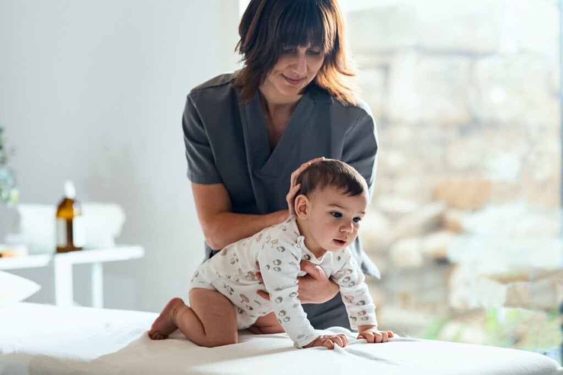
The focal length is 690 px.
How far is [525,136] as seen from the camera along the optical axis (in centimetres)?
292

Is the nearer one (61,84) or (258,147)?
(258,147)

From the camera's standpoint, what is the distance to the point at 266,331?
185cm

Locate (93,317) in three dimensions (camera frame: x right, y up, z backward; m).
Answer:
(-0.56, -0.39, -2.07)

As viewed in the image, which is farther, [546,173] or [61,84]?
[61,84]

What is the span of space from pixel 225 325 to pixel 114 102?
210cm

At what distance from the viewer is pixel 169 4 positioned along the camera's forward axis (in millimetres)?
3410

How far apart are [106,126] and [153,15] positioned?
0.60 metres

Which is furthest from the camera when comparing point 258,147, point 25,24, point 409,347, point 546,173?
point 25,24

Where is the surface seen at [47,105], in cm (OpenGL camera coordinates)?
(-117, 41, -347)

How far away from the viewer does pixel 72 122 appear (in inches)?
137

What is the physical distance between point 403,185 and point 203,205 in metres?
1.51

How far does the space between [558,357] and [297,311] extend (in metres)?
1.78

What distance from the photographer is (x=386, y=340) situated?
1.63 meters

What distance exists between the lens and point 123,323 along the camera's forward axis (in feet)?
6.41

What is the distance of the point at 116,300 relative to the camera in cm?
350

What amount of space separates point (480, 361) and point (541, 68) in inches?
72.0

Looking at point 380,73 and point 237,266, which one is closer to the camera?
point 237,266

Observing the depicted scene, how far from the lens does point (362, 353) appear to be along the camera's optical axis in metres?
1.46

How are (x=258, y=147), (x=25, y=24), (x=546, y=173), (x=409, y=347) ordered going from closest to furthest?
(x=409, y=347) → (x=258, y=147) → (x=546, y=173) → (x=25, y=24)

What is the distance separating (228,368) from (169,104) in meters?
2.27

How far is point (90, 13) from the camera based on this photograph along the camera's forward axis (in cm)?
346

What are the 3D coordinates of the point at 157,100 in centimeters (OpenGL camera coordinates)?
(-62, 44, -346)
